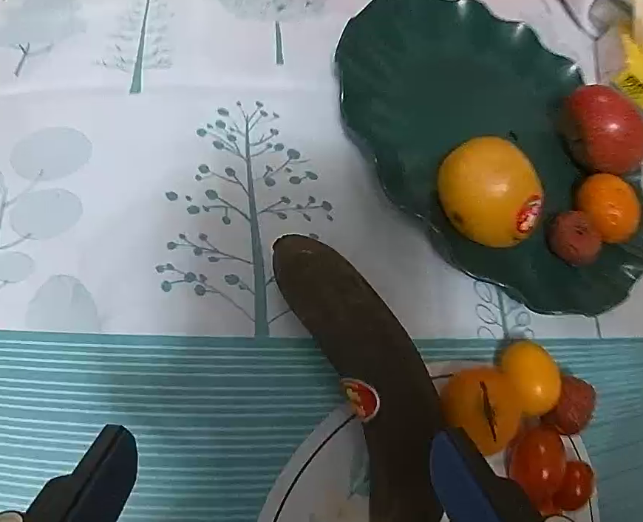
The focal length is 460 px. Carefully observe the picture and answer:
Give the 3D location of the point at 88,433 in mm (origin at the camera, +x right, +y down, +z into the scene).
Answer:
(-95, 69, 158)

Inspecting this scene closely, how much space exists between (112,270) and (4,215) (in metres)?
0.066

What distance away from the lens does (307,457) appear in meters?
0.178

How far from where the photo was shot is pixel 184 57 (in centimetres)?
24.0

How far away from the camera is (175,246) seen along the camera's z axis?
0.646 ft

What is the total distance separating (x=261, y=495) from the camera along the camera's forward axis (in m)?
0.167

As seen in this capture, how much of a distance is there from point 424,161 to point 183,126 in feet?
0.422

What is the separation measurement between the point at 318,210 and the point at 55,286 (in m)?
0.129

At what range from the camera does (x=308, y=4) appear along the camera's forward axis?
0.285 meters

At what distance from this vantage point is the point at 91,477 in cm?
7.7

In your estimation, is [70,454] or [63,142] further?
[63,142]

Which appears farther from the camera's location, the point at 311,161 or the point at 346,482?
the point at 311,161

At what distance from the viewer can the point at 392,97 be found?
0.251 m

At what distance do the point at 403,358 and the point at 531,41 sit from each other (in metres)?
0.291

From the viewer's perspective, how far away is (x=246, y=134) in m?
0.229

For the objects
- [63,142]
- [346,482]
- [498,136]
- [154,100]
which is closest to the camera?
[346,482]

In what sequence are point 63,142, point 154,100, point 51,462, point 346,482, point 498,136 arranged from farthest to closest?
point 498,136, point 154,100, point 63,142, point 346,482, point 51,462

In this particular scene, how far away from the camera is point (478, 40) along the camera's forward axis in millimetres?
302

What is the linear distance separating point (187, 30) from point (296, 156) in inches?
4.52

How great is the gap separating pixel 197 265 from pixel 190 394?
2.24 inches

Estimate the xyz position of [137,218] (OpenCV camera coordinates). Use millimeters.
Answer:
(-84, -21, 197)

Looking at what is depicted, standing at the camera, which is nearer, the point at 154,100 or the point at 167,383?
the point at 167,383

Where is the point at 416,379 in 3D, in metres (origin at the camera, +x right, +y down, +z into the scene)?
(0.037, 0.045, 0.169)
